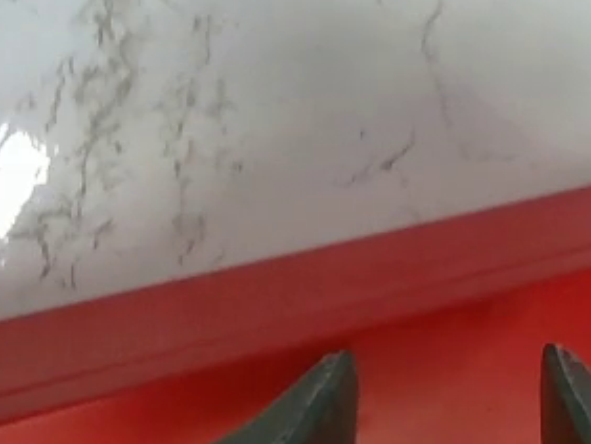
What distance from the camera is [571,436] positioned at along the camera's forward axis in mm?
104

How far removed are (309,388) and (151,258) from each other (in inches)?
3.69

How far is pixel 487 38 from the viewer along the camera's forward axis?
0.213 m

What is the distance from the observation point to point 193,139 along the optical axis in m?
0.206

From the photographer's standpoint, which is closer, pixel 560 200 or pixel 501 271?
pixel 501 271

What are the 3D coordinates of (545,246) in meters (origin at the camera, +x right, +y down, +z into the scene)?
(0.057, 0.005, 0.181)

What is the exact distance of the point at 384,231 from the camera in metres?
0.218

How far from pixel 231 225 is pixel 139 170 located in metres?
0.025

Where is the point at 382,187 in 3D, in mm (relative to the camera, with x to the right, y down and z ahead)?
(23, -9, 216)

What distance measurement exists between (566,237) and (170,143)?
0.096 m

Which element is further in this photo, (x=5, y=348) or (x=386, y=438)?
(x=5, y=348)

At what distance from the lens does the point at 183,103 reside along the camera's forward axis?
0.669ft

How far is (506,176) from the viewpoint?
22.1 centimetres

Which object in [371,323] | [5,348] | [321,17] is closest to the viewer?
[371,323]

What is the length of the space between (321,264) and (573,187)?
0.079 meters

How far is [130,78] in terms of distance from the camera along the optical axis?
0.659 ft

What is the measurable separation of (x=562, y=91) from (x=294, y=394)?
137 millimetres

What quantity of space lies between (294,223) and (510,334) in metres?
0.073

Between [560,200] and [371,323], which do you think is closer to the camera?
[371,323]

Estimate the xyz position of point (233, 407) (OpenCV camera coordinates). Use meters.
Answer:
(-0.011, 0.034, 0.152)

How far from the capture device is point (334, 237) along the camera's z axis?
216 millimetres

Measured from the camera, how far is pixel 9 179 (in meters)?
0.201

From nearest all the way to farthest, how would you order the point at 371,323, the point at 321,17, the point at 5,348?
the point at 371,323
the point at 5,348
the point at 321,17
